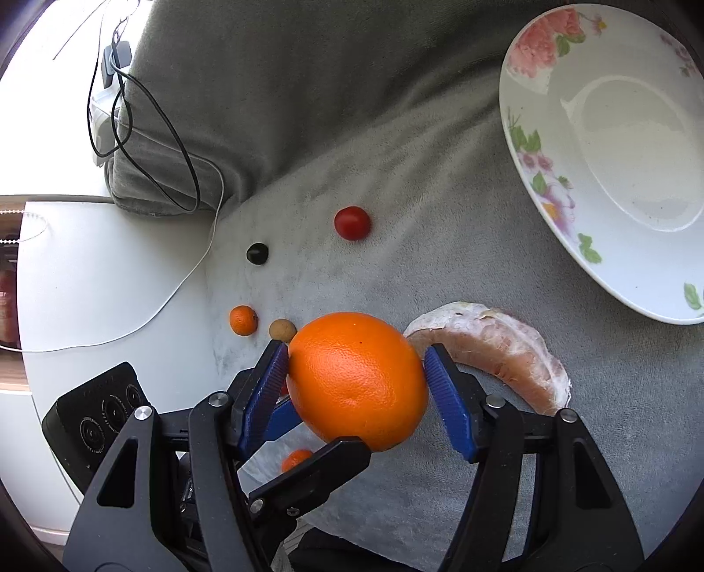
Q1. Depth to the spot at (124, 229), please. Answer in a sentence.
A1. The z-distance from the camera to the spot at (124, 229) is 32.6 cm.

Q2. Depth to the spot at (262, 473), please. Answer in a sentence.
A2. The z-distance from the camera to the spot at (262, 473) is 32.7 cm.

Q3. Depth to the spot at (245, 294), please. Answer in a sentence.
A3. The z-distance from the camera to the spot at (245, 294) is 32.8 cm.

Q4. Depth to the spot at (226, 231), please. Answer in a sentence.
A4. The z-distance from the camera to the spot at (226, 231) is 36.7 cm.

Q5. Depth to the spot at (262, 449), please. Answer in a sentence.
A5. The z-distance from the camera to the spot at (262, 449) is 32.1 cm.

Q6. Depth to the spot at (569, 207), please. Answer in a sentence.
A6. The z-distance from the camera to the spot at (569, 207) is 8.9 cm.

